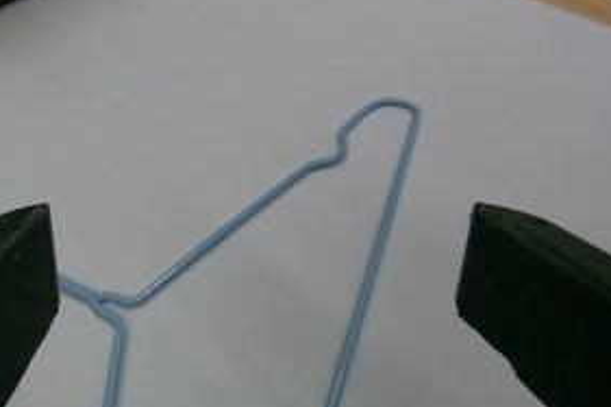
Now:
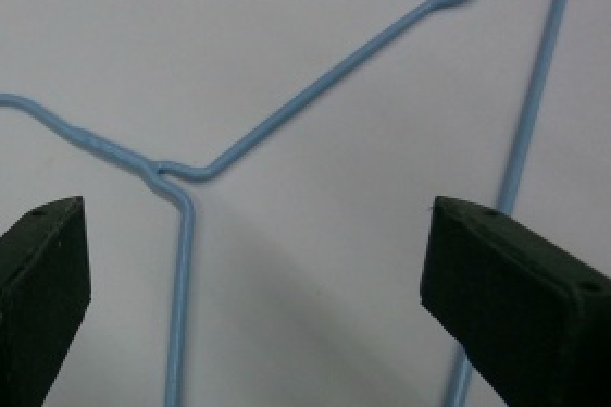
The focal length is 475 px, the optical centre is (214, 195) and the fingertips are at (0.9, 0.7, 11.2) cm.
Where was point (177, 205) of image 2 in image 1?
[112, 325]
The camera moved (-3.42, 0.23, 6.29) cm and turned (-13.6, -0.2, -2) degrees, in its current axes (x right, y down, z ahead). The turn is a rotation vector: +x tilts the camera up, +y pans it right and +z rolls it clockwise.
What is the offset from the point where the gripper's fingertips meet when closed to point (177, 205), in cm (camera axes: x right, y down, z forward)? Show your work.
Match in image 1: (112, 325)
Lens distortion: small
Corrected for the turn = (112, 325) rotated by (13.6, 0.2, 2) degrees = (115, 206)
Disparity in x = 115 - 177 = -62 px
Pixels from centre = 115 - 214 = -99 px
Depth = (focal length * move right - pixels from centre * move ahead) / disparity = (475 * (-3.42) - (-99) * 6.29) / (-62) = (-1624.5 - (-622.71)) / (-62) = -1001.79 / (-62) = 16.2 cm
Right of the camera = (x - centre x) * depth / focal length = (177 - 214) * 16.2 / 475 = -1.3 cm
Down from the camera = (y - centre y) * depth / focal length = (205 - 195) * 16.2 / 475 = 0.3 cm
Offset = (right, down, depth) - fingertips = (-1.3, 0.3, 16.2) - (0.9, 0.7, 11.2) = (-2.2, -0.4, 5.0) cm
Would the fingertips close on that exact spot? no
